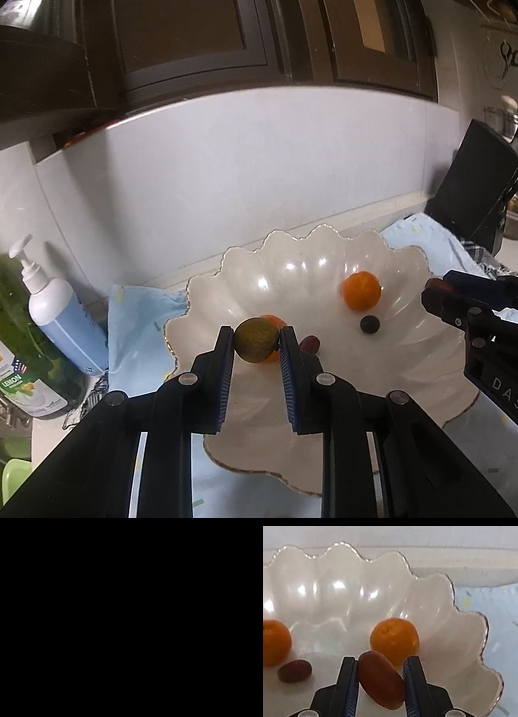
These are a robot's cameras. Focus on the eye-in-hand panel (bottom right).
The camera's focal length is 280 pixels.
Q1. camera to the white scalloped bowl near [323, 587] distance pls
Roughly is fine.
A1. Approximately 12 in

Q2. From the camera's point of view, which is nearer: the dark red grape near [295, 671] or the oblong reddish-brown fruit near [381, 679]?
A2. The oblong reddish-brown fruit

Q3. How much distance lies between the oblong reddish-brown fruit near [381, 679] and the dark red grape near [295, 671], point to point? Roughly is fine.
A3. Approximately 6 in

